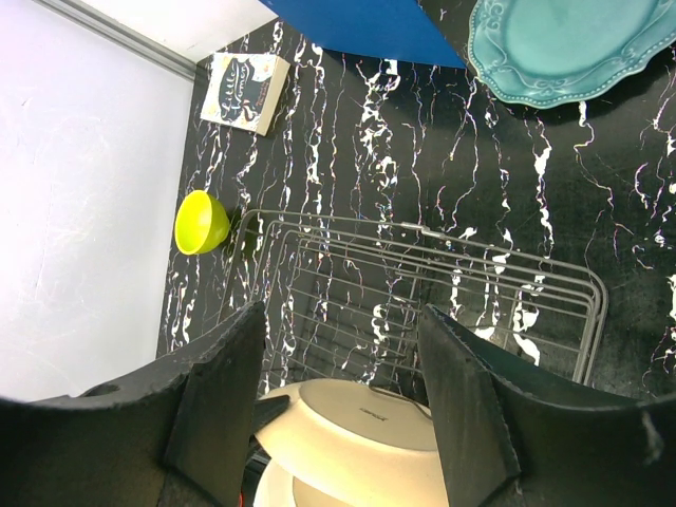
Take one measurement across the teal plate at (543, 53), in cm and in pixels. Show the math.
Actual size ≈ 17.0 cm
Edges: (469, 54), (654, 54)
Apparent size = 654 - 469 = 185 px
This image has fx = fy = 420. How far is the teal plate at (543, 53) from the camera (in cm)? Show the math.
Distance = focal length × actual size / apparent size = 420 × 17.0 / 185 = 38.6 cm
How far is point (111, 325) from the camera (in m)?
0.787
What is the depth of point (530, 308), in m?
0.398
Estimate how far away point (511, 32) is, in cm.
44.2
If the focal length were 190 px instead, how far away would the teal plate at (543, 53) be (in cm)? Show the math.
Distance = focal length × actual size / apparent size = 190 × 17.0 / 185 = 17.5 cm
